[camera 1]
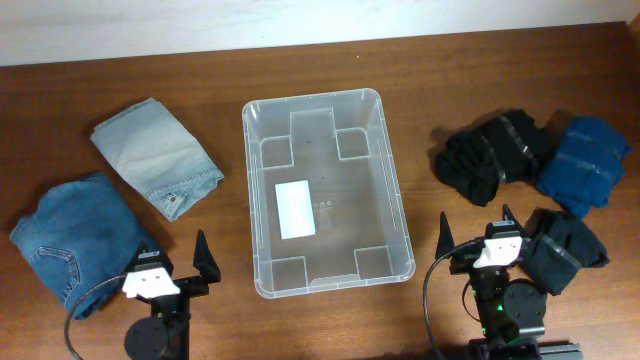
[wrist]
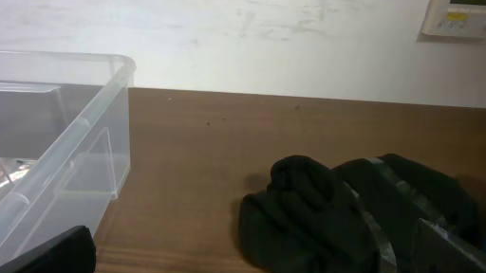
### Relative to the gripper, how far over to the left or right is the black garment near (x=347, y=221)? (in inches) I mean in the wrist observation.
3.5 right

